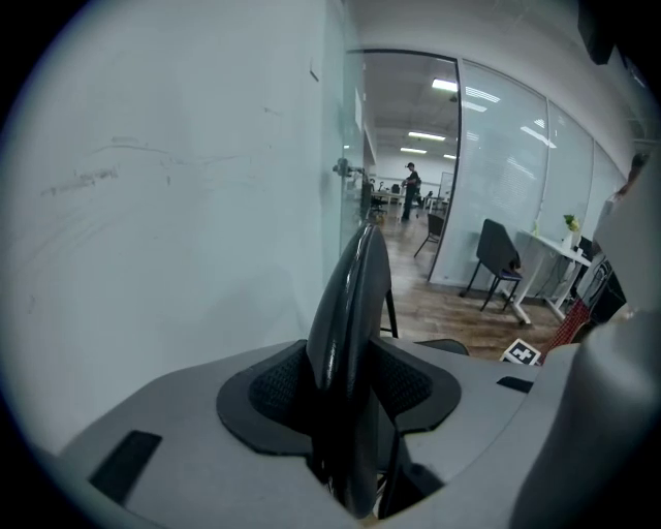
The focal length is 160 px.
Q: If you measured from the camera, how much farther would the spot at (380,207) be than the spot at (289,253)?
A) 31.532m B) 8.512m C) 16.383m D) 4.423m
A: D)
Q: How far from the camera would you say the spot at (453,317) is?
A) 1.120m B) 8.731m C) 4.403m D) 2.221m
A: A)
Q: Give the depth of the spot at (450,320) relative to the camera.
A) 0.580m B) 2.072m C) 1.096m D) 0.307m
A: C)
